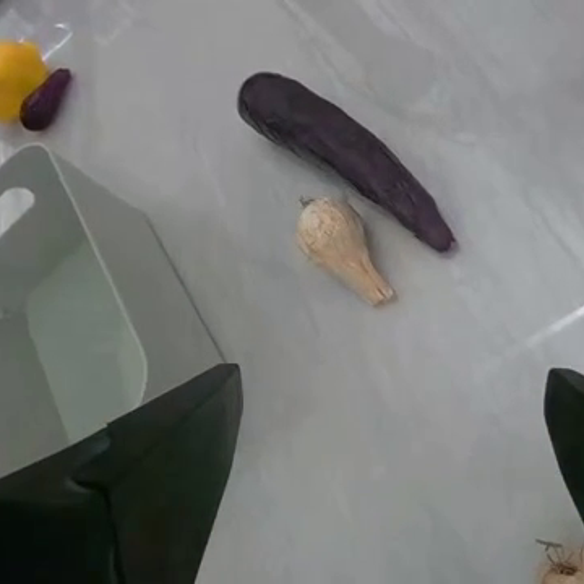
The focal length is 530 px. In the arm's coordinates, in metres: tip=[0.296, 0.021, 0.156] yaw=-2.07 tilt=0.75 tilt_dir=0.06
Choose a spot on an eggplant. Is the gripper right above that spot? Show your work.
Eggplant: pixel (284, 111)
Spot straight below the gripper: (524, 413)
Offset right in the picture: about -0.112 m
Offset up in the picture: about 0.169 m
Picture right, in the arm's axes = (cos(yaw), sin(yaw)) = (cos(-2.07), sin(-2.07)) = (-0.479, -0.878)
Picture up, in the arm's axes = (-sin(yaw), cos(yaw)) = (0.878, -0.479)
Move = offset right * picture right + offset up * picture up = -0.112 * (-0.479, -0.878) + 0.169 * (0.878, -0.479) = (0.202, 0.017) m
New position = tip + move = (0.296, 0.021) + (0.202, 0.017) = (0.498, 0.038) m
Length of the move = sqrt(0.202^2 + 0.017^2) = 0.203 m
Lined up (within 0.02 m)? 0.203 >= 0.02, so no
